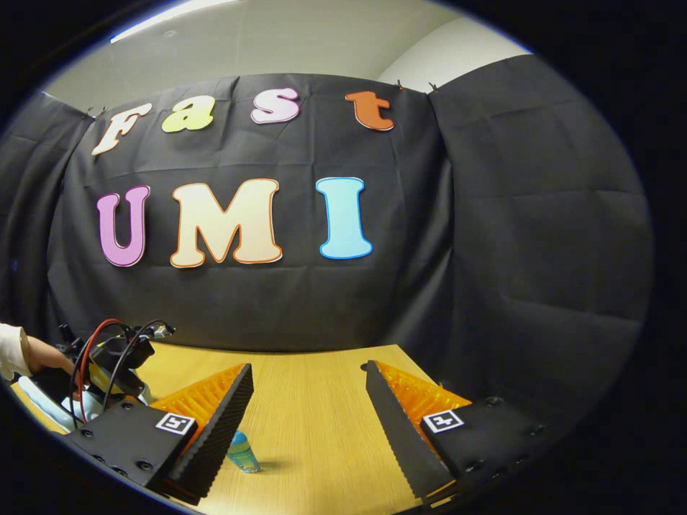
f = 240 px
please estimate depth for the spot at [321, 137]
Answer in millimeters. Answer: 813 mm
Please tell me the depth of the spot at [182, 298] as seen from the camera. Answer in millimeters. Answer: 609 mm
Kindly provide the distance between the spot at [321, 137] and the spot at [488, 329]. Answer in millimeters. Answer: 1087 mm
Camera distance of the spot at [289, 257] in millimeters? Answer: 709 mm
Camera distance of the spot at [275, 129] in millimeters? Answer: 770 mm
